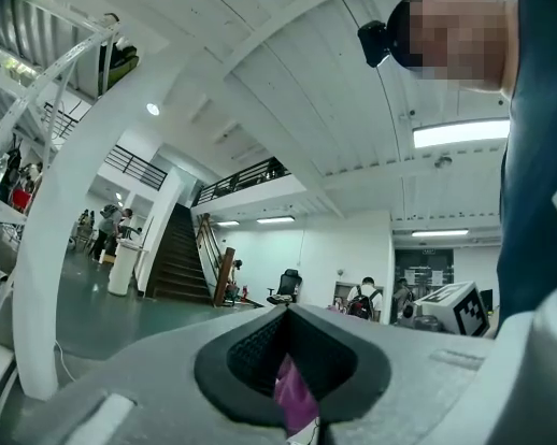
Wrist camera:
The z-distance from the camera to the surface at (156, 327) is 1.38 meters.
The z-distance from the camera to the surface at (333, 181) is 2.39 meters.
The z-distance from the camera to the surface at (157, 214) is 3.14 meters.
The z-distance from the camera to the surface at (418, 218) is 2.97 meters.
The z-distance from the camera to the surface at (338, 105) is 1.41 meters.
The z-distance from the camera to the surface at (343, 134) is 1.73 meters.
